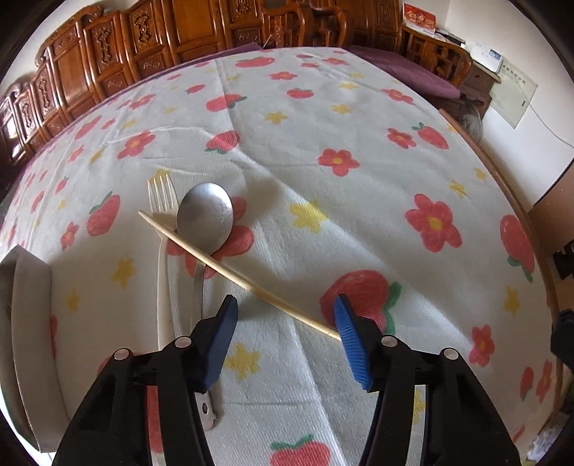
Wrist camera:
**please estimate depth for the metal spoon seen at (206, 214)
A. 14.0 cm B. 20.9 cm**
A.

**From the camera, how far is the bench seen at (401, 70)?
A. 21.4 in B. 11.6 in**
A.

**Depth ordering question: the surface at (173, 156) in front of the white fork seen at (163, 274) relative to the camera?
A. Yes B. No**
B.

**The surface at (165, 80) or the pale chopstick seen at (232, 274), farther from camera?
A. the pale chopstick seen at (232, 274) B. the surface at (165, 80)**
B.

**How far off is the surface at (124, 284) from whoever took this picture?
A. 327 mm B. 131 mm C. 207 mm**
B.

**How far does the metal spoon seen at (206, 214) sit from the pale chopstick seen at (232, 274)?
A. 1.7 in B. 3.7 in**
A.

